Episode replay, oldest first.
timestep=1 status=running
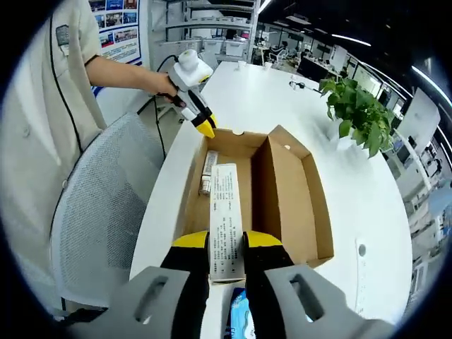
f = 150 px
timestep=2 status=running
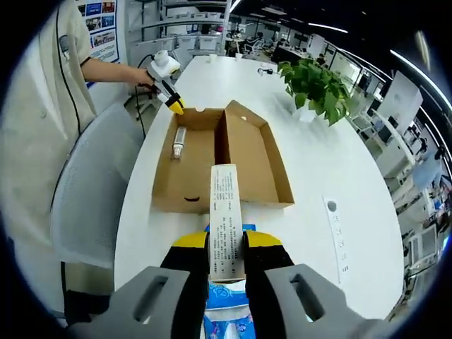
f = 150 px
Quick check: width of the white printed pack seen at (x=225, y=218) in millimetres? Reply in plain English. About 27 mm across.
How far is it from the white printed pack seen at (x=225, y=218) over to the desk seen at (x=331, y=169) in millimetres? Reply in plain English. They're about 521 mm apart.
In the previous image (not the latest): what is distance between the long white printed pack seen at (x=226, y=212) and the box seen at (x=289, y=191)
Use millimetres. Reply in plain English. Just about 209 mm.
